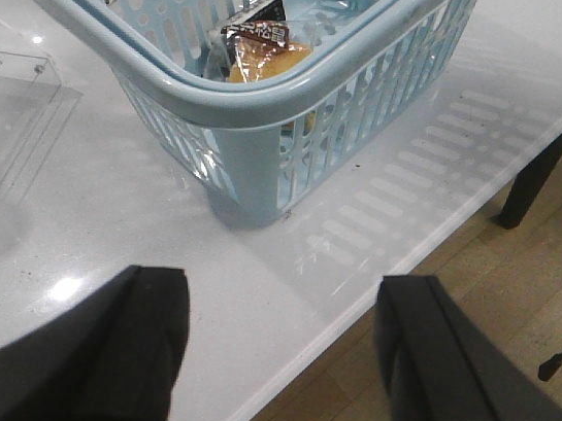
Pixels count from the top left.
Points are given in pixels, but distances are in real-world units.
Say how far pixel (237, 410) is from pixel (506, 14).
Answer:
That's roughly 46.3 cm.
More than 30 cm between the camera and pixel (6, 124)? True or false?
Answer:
true
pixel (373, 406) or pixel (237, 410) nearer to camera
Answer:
Pixel (237, 410) is closest.
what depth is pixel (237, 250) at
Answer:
The camera is 39.9 cm from pixel (237, 250).
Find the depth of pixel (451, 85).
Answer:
47.6 cm, roughly.
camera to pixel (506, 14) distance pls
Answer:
52.1 cm, roughly.
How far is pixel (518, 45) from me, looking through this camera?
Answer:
Depth: 49.7 cm.
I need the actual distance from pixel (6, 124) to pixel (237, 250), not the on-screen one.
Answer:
Estimated: 25.9 cm.
